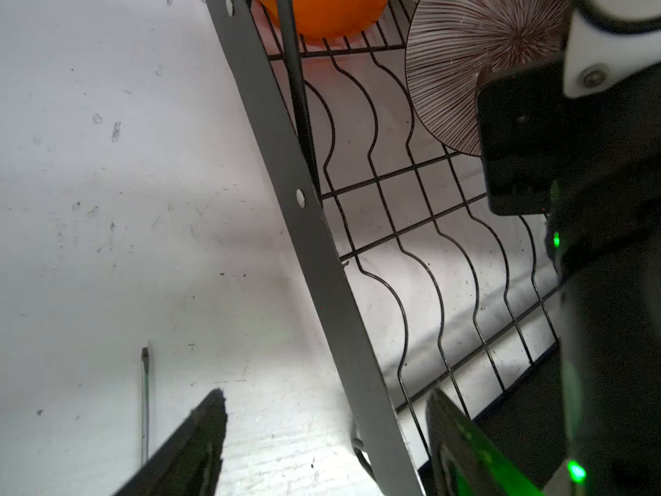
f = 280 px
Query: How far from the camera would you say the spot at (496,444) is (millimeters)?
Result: 166
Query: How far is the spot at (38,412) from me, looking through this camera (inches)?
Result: 4.9
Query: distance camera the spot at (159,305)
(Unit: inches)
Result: 5.9
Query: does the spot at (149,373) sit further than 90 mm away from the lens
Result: Yep
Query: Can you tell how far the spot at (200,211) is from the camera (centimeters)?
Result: 16.6
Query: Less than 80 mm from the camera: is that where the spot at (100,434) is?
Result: Nope
